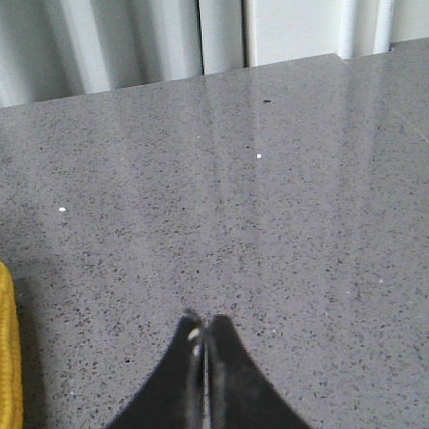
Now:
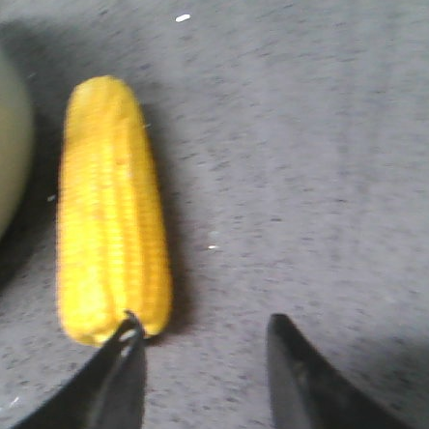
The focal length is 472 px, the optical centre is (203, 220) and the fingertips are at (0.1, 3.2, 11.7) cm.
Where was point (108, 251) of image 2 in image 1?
out of view
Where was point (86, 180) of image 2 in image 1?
out of view
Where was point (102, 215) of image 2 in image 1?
out of view
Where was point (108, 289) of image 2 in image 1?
out of view
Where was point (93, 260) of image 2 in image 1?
out of view
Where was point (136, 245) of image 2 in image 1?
out of view
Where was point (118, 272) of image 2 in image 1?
out of view
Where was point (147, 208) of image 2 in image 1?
[6, 358]
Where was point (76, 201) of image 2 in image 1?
out of view
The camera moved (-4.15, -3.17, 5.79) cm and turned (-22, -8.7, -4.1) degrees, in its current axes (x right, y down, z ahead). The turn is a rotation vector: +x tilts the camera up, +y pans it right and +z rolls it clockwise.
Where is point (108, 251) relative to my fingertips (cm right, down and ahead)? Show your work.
Match in image 1: out of view, so can't triangulate
Depth by eye ~ 21.0 cm
Right of the camera = (x - centre x) * depth / focal length = (108 - 203) * 21.0 / 472 = -4.2 cm
Down from the camera = (y - centre y) * depth / focal length = (251 - 220) * 21.0 / 472 = 1.4 cm
From the fingertips = (right, down, depth) - fingertips = (-4.2, 1.4, 21.0) - (0.1, 3.2, 11.7) = (-4.3, -1.8, 9.3) cm
Between the fingers? no
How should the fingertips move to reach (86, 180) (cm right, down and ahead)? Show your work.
Match in image 1: out of view, so can't triangulate
Depth by eye ~ 23.1 cm
Right of the camera = (x - centre x) * depth / focal length = (86 - 203) * 23.1 / 472 = -5.7 cm
Down from the camera = (y - centre y) * depth / focal length = (180 - 220) * 23.1 / 472 = -2.0 cm
From the fingertips = (right, down, depth) - fingertips = (-5.7, -2.0, 23.1) - (0.1, 3.2, 11.7) = (-5.8, -5.2, 11.4) cm
Between the fingers? no
